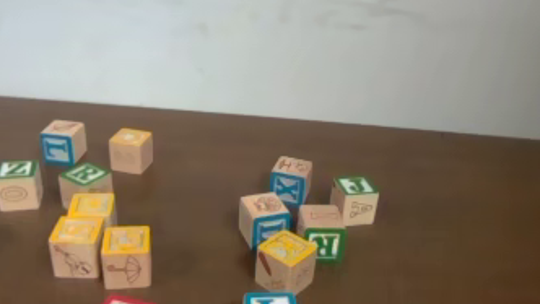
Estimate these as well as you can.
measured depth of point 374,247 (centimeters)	41.5
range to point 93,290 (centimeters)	34.7
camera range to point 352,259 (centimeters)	39.9
